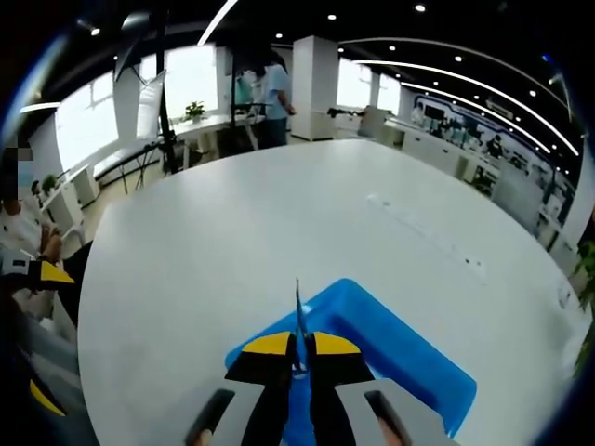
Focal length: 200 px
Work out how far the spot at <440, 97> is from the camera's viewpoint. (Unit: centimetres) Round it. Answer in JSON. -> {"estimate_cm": 315}
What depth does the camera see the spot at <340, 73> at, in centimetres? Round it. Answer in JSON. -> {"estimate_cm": 321}
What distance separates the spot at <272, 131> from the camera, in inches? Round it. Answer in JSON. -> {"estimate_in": 73}
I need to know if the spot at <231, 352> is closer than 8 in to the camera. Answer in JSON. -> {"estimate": true}
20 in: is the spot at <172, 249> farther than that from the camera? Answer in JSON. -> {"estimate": false}
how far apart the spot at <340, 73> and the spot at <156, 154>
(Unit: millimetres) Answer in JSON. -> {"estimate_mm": 4255}
